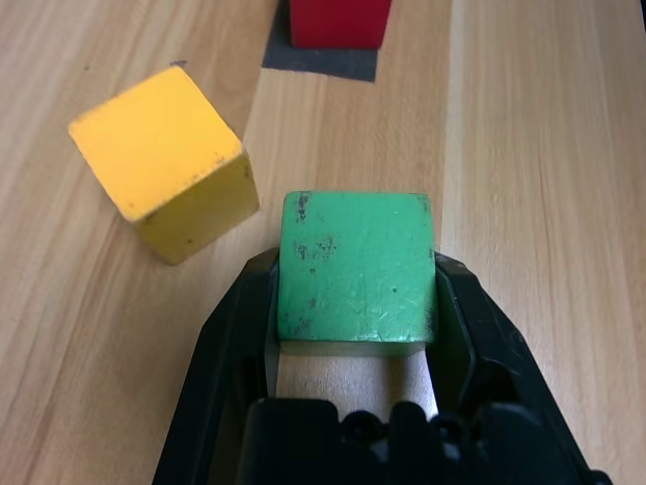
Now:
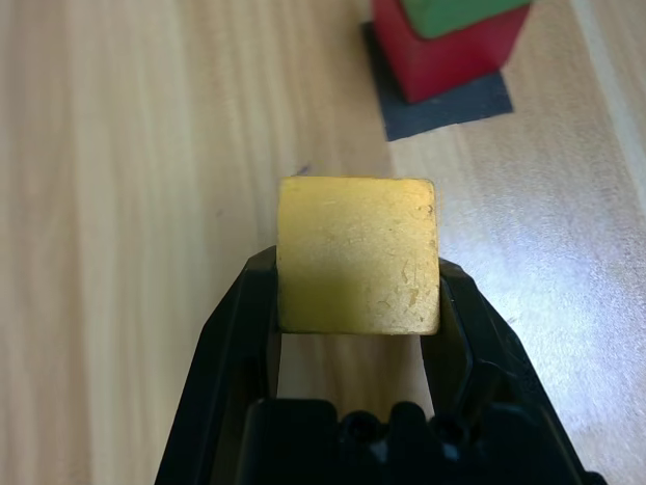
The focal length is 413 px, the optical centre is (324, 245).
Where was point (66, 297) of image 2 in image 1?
out of view
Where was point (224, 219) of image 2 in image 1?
[86, 75]
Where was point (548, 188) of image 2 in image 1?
[376, 147]
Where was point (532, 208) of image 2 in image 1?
[356, 157]
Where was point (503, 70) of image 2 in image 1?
[378, 51]
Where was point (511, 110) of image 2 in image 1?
[372, 81]
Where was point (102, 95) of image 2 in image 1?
out of view
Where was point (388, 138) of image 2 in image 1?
[263, 65]
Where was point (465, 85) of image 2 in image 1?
[345, 50]
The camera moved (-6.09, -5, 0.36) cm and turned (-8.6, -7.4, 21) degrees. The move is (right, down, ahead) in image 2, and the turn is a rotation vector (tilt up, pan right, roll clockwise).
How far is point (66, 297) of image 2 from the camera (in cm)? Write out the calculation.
In image 1: out of view, so can't triangulate
Estimated depth ≈ 17.9 cm
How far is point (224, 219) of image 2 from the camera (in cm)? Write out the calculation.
In image 1: (86, 75)
Lens distortion: small
Without the rotation = (86, 75) rotated by (8.6, 7.4, -21) degrees = (86, 103)
Disparity in x = 86 - 224 = -138 px
Pixels from centre = 86 - 324 = -238 px
Depth = (focal length * move right - pixels from centre * move ahead) / disparity = (413 * (-6.09) - (-238) * 0.36) / (-138) = (-2515.17 - (-85.68)) / (-138) = -2429.49 / (-138) = 17.6 cm
